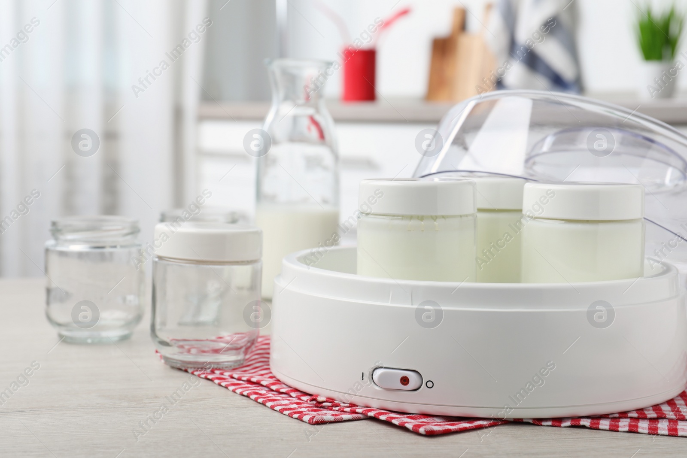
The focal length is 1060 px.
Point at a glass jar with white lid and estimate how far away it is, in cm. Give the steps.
Pixel: (207, 293)
Edges: (202, 366), (211, 223)
Apparent size = √((211 − 202)² + (366 − 223)²) = 143 px
Actual size ≈ 9.0 cm
Depth = focal length × actual size / apparent size = 1060 × 9.0 / 143 = 66.7 cm
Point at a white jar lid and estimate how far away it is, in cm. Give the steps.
Pixel: (584, 200)
Edges: (524, 199), (643, 202)
Apparent size = √((643 − 524)² + (202 − 199)²) = 119 px
Actual size ≈ 6.7 cm
Depth = focal length × actual size / apparent size = 1060 × 6.7 / 119 = 59.7 cm
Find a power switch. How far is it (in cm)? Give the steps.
Pixel: (397, 378)
Edges: (372, 375), (422, 381)
Apparent size = √((422 − 372)² + (381 − 375)²) = 50 px
Actual size ≈ 2.7 cm
Depth = focal length × actual size / apparent size = 1060 × 2.7 / 50 = 57.2 cm
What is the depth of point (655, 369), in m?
0.591
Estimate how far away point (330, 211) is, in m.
0.851
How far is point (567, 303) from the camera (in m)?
0.572
